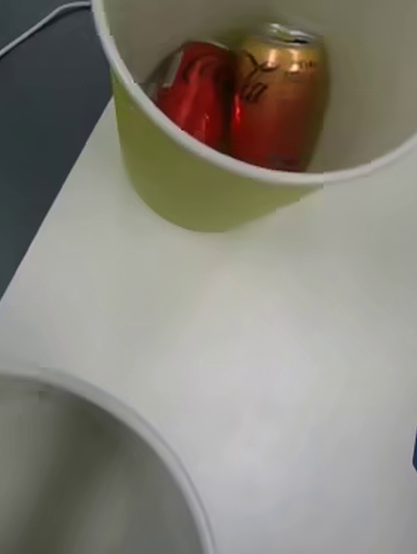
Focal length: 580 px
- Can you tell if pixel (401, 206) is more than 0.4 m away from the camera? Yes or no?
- yes
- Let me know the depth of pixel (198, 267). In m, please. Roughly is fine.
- about 0.52 m
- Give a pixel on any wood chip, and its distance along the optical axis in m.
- wood chip not visible
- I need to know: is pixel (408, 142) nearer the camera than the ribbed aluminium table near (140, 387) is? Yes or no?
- not in this picture
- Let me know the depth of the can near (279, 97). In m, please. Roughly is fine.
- about 0.42 m
